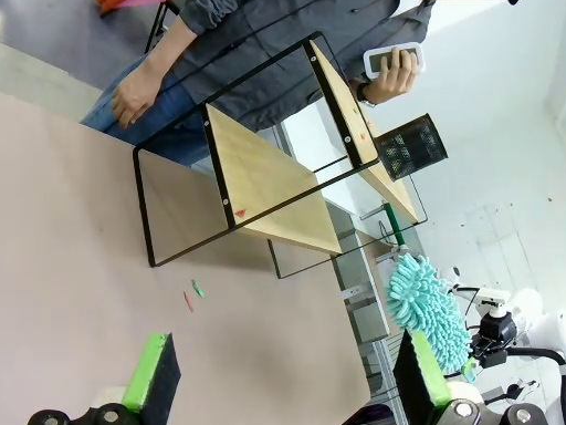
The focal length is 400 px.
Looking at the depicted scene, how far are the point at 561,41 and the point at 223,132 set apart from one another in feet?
11.992

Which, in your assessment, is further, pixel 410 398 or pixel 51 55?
pixel 51 55

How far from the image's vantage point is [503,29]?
255.4 cm

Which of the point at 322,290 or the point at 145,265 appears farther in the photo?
the point at 322,290

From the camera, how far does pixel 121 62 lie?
7.107 ft

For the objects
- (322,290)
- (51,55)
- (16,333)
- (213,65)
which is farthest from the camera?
(51,55)

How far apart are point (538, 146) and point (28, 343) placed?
14.661 feet

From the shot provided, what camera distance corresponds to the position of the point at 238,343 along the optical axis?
69.6 centimetres

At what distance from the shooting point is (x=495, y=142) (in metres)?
3.835

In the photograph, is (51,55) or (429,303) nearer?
(429,303)

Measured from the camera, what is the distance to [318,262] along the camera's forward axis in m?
1.211

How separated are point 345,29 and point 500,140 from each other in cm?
383.1

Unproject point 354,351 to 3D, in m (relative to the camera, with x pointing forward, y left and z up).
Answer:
(1.184, -0.226, -0.432)

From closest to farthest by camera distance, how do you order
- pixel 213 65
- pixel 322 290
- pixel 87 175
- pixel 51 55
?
pixel 87 175, pixel 213 65, pixel 322 290, pixel 51 55

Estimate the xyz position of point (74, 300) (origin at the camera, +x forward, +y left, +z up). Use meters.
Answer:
(0.442, 0.259, -0.106)

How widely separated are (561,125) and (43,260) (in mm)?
4574

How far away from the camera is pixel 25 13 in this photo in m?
1.587

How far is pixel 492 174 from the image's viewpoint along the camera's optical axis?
3774 millimetres

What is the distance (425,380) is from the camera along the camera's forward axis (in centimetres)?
10.0

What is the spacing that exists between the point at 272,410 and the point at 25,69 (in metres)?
1.743

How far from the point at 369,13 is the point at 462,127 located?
347.6 centimetres

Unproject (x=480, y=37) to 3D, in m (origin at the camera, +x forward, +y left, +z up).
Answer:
(2.619, -1.512, 1.363)

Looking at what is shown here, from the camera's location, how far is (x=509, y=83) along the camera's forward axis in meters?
3.201
